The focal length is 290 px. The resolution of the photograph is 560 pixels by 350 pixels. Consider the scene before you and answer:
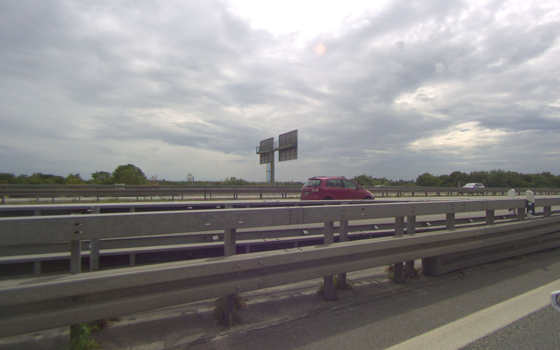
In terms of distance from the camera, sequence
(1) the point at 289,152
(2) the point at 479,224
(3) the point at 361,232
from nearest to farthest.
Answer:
(3) the point at 361,232 → (2) the point at 479,224 → (1) the point at 289,152

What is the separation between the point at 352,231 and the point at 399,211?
0.72m

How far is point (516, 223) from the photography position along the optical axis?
553 cm

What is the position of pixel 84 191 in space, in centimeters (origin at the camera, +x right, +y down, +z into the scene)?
(-1064, 84, 1593)

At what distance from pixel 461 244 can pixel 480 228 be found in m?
0.61

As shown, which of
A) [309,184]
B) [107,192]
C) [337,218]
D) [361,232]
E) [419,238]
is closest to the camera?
[337,218]

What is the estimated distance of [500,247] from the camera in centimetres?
575

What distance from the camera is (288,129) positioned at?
45783 mm

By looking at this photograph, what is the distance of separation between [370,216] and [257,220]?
5.37 ft

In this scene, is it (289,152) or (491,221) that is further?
(289,152)

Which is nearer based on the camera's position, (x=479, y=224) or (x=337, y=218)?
(x=337, y=218)

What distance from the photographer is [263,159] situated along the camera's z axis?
54.0m

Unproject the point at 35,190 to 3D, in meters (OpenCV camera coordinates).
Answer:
(-12.52, 0.74, 15.05)

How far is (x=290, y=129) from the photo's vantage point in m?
45.2

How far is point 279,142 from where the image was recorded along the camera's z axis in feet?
159

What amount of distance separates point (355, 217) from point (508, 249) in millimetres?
4105

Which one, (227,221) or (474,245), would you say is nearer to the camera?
(227,221)

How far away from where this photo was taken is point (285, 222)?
3.15 meters

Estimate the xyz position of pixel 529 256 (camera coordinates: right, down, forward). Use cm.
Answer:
(494, 156, 573)

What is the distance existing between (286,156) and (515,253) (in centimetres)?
4074

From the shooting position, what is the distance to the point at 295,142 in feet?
144

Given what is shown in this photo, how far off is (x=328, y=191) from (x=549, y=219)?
27.4 feet

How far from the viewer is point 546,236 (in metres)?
6.53
